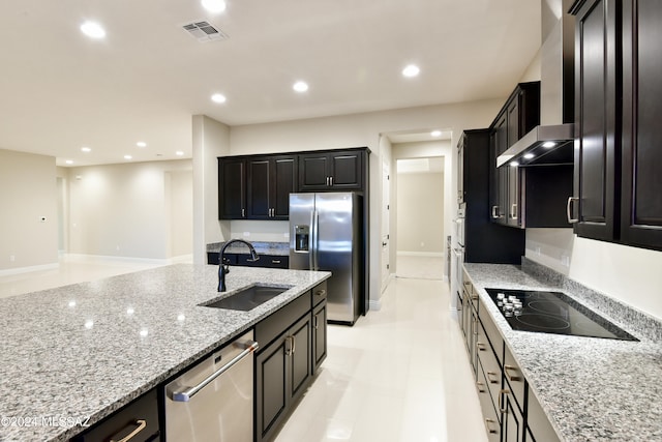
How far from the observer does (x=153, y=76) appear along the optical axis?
11.1ft

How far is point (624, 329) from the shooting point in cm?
154

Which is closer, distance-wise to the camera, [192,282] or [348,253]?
[192,282]

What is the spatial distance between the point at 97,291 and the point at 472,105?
4.54 metres

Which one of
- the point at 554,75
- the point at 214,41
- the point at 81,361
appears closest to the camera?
the point at 81,361

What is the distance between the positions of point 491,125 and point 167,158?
8.14 metres

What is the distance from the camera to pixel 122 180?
29.7ft

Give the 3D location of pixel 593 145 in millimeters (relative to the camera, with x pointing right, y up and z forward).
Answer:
(1040, 299, 1218)

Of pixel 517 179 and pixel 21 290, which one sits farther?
pixel 21 290

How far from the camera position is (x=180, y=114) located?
4.73 m

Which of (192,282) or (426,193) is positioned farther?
(426,193)

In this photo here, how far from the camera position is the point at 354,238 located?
4.03 meters

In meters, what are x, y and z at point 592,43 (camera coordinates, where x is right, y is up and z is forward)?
(1.06, 0.72, 1.24)

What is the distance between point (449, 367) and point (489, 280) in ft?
3.15

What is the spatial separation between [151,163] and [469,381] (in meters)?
9.26

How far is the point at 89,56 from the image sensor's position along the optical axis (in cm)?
294

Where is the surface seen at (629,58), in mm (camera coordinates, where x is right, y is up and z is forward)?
(980, 534, 1009)

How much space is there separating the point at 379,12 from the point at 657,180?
7.02 feet

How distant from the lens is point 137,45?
108 inches

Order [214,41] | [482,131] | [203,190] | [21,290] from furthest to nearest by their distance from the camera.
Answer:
[21,290] → [203,190] → [482,131] → [214,41]

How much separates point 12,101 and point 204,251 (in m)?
3.14

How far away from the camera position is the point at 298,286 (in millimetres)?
2273

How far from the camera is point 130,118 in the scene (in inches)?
193
